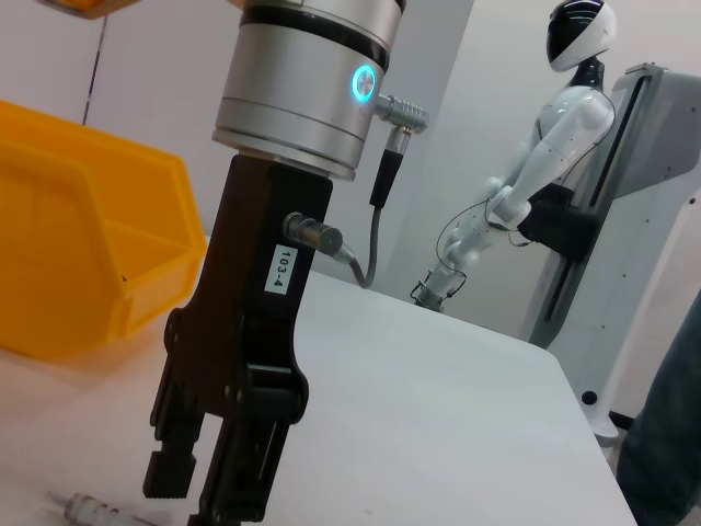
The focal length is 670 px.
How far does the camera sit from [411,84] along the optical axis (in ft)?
2.481

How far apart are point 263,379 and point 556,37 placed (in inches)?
76.68

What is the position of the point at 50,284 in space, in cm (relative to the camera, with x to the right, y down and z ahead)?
(-16.1, 1.0, 37.0)

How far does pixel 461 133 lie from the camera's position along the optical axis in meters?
2.389

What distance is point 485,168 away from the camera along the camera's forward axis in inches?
94.86

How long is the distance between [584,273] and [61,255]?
1.775m

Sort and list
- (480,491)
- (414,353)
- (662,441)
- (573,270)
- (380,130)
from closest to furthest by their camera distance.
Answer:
(480,491)
(414,353)
(380,130)
(662,441)
(573,270)

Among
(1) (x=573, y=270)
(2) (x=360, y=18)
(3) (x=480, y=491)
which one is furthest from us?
(1) (x=573, y=270)

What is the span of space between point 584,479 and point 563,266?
159.9 cm

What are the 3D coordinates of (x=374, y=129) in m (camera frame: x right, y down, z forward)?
(0.036, -0.158, 0.776)

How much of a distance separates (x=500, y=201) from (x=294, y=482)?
157.9 cm

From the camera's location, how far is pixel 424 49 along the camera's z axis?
74.5 cm

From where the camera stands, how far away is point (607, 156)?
1.897m

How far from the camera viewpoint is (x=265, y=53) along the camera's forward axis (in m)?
0.228

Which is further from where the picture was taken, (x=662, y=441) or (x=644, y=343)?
(x=644, y=343)

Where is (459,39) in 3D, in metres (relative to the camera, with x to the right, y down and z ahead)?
(0.129, -0.250, 0.743)

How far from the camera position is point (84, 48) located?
0.759m

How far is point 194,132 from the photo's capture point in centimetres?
79.4

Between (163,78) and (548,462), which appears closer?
(548,462)

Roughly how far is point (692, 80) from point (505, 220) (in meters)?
0.606

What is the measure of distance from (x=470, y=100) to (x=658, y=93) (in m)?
0.687

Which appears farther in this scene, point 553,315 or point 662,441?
point 553,315

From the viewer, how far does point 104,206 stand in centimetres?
48.7
